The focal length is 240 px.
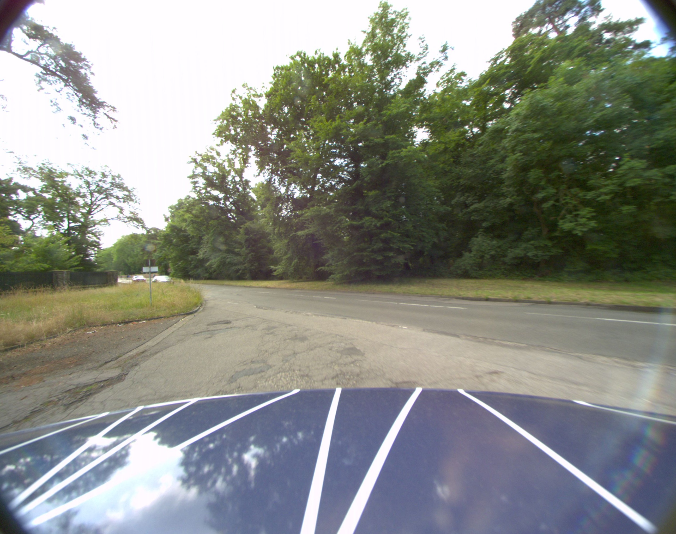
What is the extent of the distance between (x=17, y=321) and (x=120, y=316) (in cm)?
240

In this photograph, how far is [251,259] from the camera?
102 ft

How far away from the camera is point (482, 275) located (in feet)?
57.7

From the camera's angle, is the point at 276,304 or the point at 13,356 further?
the point at 276,304

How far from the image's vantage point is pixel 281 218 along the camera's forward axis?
21.8 meters

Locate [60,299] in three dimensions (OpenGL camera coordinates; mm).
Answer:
(-13445, -1421, -11466)

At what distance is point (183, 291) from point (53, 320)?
4.28m

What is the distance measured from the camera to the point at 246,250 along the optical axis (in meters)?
31.3

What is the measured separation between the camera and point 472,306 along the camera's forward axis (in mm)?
10091

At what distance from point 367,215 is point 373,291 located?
217 inches

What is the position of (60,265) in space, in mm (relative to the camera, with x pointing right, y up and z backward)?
(-28059, 451, -23910)

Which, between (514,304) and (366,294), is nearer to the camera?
(514,304)

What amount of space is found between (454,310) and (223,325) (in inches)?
326

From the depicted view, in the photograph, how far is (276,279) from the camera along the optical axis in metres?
32.9

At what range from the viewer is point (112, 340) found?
656 cm

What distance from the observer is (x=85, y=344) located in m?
6.18

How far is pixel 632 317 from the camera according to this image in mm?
7463

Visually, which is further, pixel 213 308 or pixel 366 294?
pixel 366 294

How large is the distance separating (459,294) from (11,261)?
31.6 metres

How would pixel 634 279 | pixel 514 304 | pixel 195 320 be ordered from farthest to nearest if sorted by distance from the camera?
pixel 634 279 > pixel 514 304 > pixel 195 320

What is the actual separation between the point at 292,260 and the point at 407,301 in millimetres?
17363

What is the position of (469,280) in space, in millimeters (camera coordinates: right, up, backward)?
(10114, -818, -18492)

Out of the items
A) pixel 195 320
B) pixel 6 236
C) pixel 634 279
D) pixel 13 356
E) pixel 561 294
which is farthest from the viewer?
pixel 6 236
